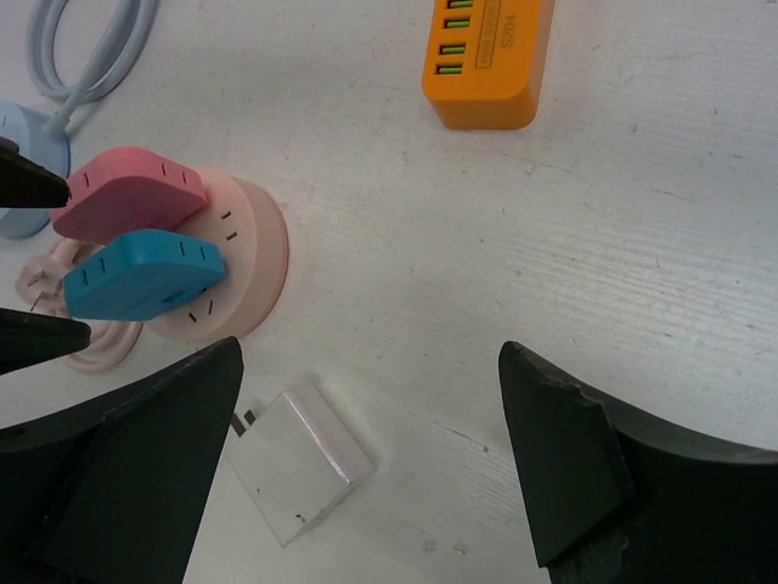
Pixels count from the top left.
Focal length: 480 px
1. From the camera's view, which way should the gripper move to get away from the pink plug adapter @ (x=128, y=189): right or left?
right
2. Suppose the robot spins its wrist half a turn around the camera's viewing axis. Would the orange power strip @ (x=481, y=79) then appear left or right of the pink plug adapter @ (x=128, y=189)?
left
